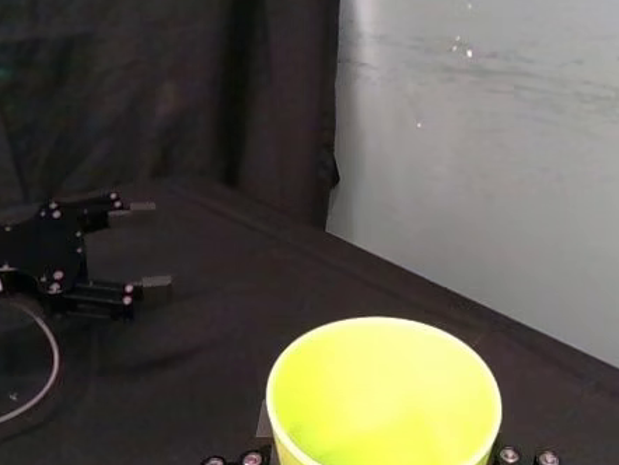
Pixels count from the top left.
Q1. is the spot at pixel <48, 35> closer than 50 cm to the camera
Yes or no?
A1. No

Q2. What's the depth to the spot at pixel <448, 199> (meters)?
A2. 0.854 m

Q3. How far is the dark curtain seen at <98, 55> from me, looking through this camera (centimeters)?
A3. 75.2 cm

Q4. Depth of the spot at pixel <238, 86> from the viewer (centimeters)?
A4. 86.1 cm

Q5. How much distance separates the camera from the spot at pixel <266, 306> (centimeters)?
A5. 50.5 cm

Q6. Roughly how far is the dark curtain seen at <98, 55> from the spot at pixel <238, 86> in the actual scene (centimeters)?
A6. 20.1 cm

